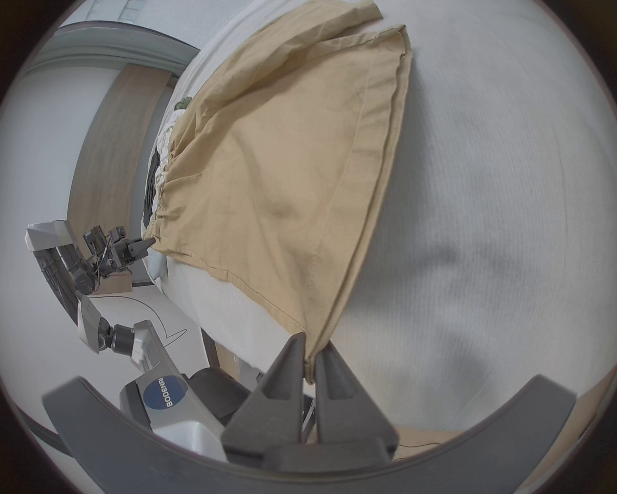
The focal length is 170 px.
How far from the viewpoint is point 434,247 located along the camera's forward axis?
76 mm

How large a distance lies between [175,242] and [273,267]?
22.6cm

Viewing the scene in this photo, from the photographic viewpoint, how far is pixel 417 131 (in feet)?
0.25

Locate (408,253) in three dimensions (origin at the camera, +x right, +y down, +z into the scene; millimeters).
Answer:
(56, 3, 84)

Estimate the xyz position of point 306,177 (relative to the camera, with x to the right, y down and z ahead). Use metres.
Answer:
(-0.001, -0.051, 0.116)

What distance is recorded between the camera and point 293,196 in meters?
0.12

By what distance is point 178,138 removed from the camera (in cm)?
23.9

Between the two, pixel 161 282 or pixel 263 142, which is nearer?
pixel 263 142

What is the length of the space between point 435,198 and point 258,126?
171 millimetres

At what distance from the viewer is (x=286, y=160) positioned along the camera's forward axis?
0.12 meters

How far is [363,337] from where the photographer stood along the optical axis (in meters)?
0.10

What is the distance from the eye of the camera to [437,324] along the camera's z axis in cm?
7.5

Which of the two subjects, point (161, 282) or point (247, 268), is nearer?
point (247, 268)

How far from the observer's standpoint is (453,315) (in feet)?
0.23

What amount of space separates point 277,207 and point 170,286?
0.47m

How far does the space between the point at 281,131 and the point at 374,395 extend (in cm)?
23.0

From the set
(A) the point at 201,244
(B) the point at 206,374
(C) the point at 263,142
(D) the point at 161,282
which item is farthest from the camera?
(D) the point at 161,282

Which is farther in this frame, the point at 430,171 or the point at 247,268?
the point at 247,268

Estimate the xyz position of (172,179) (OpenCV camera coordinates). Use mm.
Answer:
(-247, -123, 239)

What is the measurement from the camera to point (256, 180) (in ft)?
0.47

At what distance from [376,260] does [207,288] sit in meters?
0.24

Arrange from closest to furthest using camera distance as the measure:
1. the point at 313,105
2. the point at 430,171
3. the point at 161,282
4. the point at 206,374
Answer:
1. the point at 430,171
2. the point at 313,105
3. the point at 206,374
4. the point at 161,282

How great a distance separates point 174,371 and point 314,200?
0.35 meters
